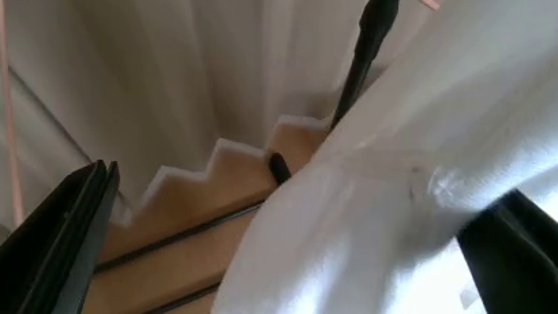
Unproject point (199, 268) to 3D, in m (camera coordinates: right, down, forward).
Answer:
(-0.217, 0.303, 1.182)

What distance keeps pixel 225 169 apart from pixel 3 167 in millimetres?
612

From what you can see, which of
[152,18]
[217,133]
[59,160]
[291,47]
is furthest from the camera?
[217,133]

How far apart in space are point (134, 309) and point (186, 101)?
0.578 meters

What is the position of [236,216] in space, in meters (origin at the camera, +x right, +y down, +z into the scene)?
(-0.122, 0.169, 1.247)

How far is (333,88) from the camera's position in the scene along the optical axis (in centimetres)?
120.9

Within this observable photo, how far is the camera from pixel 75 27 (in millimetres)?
684

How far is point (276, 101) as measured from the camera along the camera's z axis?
3.793ft

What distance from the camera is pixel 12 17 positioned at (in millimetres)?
568

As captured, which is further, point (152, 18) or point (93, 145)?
point (93, 145)

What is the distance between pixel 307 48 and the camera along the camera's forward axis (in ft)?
3.436

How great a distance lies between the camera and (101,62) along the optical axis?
2.569 feet

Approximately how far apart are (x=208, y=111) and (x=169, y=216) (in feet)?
1.116

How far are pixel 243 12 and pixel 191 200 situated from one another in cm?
62.9

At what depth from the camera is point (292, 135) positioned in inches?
53.96

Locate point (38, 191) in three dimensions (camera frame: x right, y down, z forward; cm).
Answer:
(-55.1, 7.9, 97.3)

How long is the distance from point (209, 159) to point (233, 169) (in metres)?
0.084

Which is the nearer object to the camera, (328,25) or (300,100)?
(328,25)

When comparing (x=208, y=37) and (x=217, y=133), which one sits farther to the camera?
(x=217, y=133)

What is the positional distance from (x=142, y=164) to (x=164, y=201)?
16.8 centimetres

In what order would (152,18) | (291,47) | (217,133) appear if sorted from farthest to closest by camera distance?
(217,133), (291,47), (152,18)

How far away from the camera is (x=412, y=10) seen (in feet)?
3.488

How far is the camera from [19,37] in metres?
0.596
